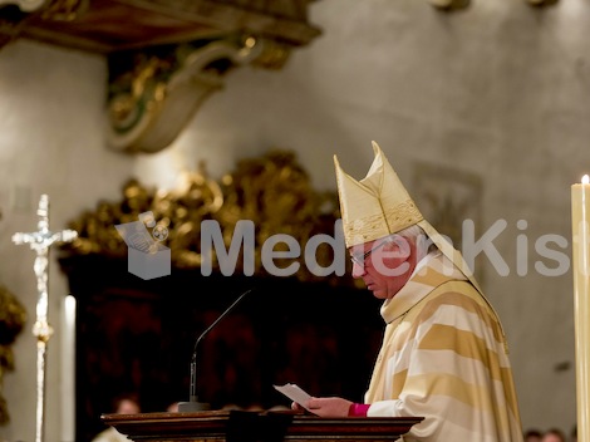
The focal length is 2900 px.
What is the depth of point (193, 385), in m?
6.207
